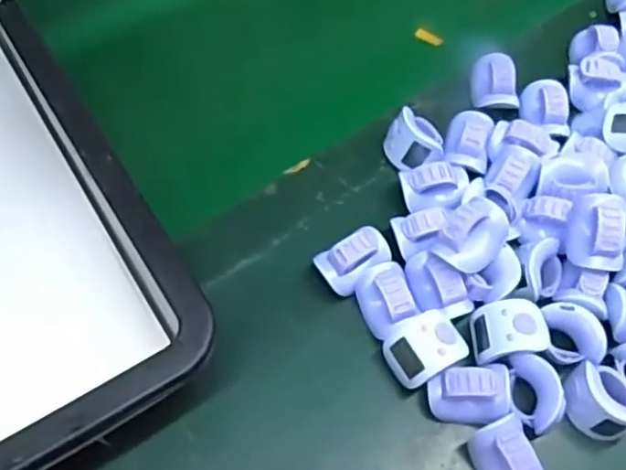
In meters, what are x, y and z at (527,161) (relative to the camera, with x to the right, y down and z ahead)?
(0.131, -0.045, 0.398)

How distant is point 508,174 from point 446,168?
3.8 centimetres

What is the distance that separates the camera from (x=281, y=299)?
38.3 cm

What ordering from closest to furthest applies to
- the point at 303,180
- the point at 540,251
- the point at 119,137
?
the point at 540,251, the point at 303,180, the point at 119,137

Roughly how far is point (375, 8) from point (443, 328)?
56.7 centimetres

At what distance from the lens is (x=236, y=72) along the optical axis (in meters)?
0.781

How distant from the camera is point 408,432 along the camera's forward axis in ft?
1.138

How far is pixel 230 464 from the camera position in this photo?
1.120ft

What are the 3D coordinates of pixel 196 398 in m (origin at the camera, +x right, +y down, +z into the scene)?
(-0.064, 0.090, 0.359)

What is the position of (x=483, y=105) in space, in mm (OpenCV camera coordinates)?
(114, -87, 436)

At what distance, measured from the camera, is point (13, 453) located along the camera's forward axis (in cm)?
26.5

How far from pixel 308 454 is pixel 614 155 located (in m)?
0.256

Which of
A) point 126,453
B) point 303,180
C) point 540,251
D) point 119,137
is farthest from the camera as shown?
point 119,137

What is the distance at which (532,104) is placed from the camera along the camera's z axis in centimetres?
43.8

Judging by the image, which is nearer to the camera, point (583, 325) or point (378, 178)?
point (583, 325)

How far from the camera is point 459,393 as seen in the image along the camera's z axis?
332mm

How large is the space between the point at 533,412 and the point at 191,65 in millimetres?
567

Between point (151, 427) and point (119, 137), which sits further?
point (119, 137)

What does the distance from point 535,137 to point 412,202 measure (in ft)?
0.298

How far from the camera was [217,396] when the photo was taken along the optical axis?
0.361 metres

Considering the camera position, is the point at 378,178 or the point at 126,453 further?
the point at 378,178

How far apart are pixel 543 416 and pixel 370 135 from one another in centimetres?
20.5

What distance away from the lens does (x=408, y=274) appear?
0.380 metres
